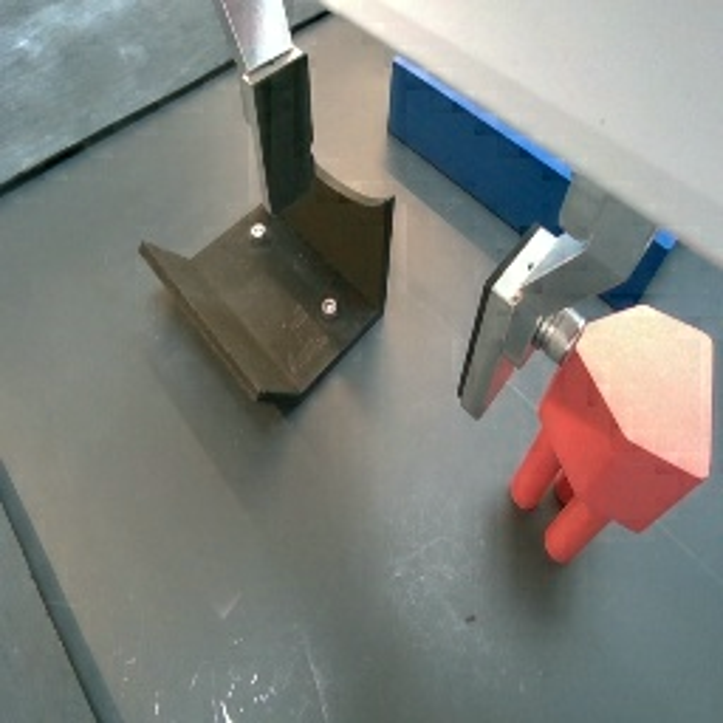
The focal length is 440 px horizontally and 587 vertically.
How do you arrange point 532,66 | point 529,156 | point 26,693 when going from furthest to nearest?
point 529,156
point 26,693
point 532,66

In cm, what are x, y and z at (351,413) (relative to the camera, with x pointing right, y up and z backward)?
(-0.1, -2.4, -26.9)

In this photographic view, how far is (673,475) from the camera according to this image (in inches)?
5.92

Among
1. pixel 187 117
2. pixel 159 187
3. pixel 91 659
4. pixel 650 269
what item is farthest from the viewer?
pixel 187 117

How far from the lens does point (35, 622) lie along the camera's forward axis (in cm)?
20.2

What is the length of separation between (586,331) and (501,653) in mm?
124

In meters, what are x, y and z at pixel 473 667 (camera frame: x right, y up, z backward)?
(0.057, -0.110, -0.209)

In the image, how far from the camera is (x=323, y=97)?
16.44 inches

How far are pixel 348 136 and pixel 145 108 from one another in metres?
0.187

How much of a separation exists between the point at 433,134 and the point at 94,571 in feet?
1.074

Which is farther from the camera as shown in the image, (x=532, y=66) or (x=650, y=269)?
(x=650, y=269)

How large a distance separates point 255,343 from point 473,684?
0.608ft

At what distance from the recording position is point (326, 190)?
0.276 m

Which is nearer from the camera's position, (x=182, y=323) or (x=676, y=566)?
(x=676, y=566)

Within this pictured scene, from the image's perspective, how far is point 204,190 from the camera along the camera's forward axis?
356 mm

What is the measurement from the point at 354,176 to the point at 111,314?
0.661ft

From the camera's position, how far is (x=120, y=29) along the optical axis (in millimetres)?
386

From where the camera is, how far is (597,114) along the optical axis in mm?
66

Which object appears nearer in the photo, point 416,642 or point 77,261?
point 416,642

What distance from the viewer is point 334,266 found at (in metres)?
0.311

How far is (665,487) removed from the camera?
0.154 m

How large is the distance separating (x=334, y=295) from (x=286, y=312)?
0.034 meters

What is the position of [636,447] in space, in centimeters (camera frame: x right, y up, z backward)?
(9.8, -2.2, -15.1)
